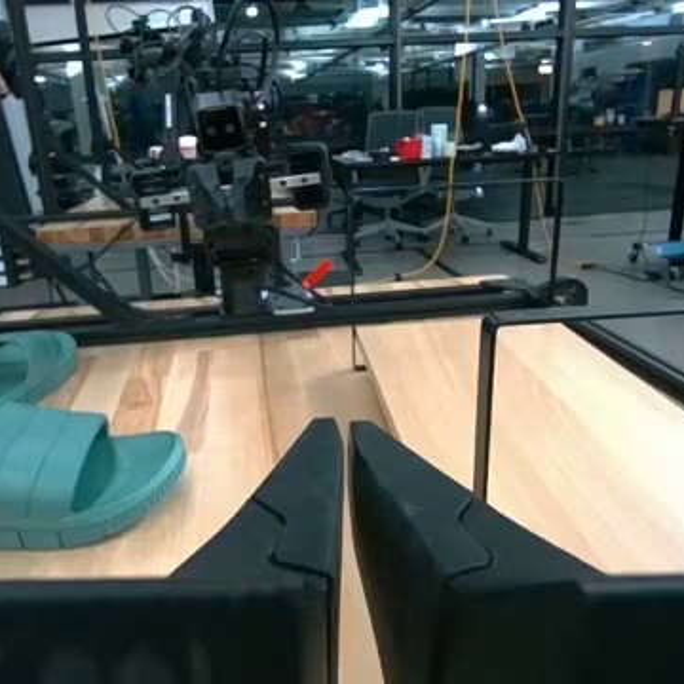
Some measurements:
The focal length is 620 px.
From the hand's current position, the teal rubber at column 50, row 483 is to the left.
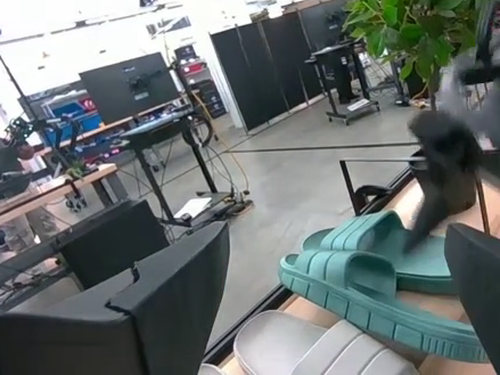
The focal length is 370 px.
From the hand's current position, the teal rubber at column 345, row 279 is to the right.
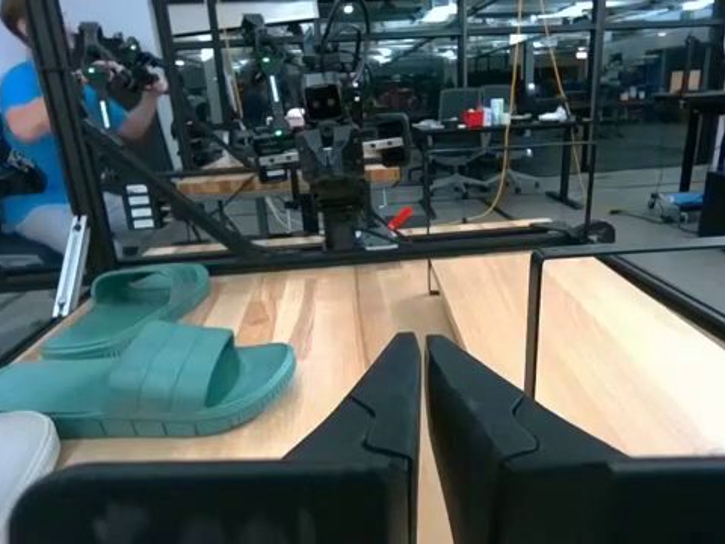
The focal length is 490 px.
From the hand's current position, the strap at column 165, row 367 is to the left.
